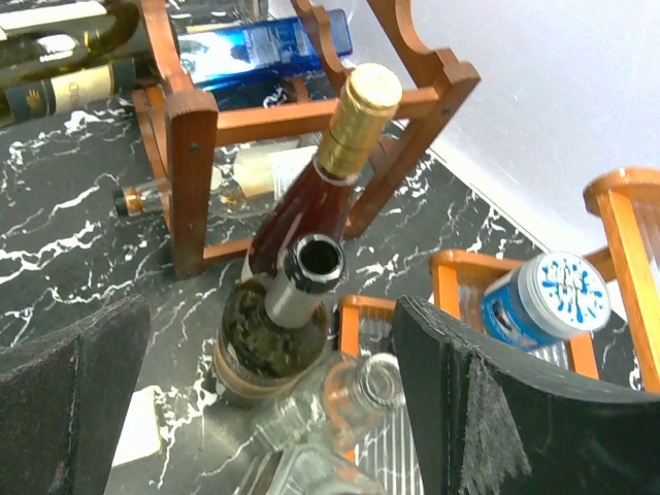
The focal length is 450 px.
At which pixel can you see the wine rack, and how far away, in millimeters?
(193, 175), 311 millimeters

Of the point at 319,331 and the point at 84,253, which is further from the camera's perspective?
the point at 84,253

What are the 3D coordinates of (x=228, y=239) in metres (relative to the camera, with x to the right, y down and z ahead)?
(-0.120, -0.009, 0.517)

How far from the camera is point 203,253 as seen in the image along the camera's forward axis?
438 millimetres

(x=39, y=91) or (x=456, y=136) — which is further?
(x=456, y=136)

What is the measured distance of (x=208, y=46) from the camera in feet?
1.784

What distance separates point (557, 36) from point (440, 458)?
54.4 centimetres

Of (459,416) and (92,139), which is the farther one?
(92,139)

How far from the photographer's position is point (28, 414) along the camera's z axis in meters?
0.075

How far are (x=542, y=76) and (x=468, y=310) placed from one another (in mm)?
332

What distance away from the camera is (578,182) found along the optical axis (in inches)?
23.51

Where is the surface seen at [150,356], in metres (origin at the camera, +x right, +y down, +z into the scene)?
(-0.182, 0.110, 0.438)

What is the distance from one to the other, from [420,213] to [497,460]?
55.0 centimetres

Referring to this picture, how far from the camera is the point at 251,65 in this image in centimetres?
56.2

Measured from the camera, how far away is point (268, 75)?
1.950 ft

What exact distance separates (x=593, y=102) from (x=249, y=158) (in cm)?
40.1

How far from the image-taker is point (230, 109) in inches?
23.73

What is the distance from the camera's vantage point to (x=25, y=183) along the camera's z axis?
0.475 meters
